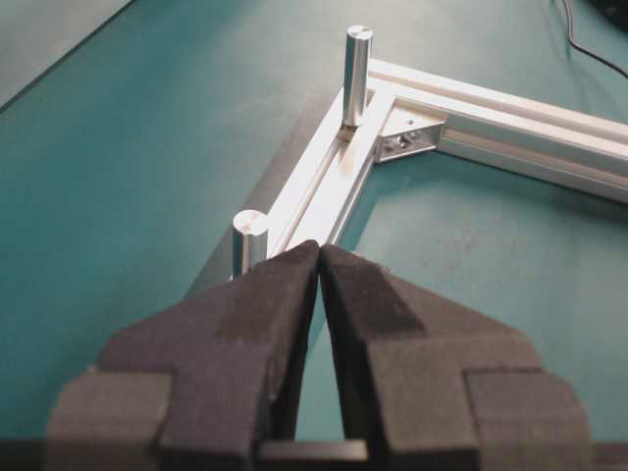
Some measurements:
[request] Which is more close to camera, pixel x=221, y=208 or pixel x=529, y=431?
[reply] That's pixel x=529, y=431.
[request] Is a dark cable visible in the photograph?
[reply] Yes, a dark cable is visible.
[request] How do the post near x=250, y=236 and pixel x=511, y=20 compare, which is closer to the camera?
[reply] Going with the post near x=250, y=236.
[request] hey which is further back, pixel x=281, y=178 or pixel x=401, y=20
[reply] Pixel x=401, y=20 is the more distant one.
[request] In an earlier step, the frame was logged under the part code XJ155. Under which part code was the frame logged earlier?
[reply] XJ155
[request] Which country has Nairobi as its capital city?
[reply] Nairobi is the capital city of Kenya.
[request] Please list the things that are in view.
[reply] Metal rails, two cylindrical posts, a corner bracket, a cable, dark gripper fingers and a green surface.
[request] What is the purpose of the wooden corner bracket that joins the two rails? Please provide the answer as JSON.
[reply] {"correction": "The corner bracket is metallic silver, not wooden.", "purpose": "It joins the two rails at the corner."}
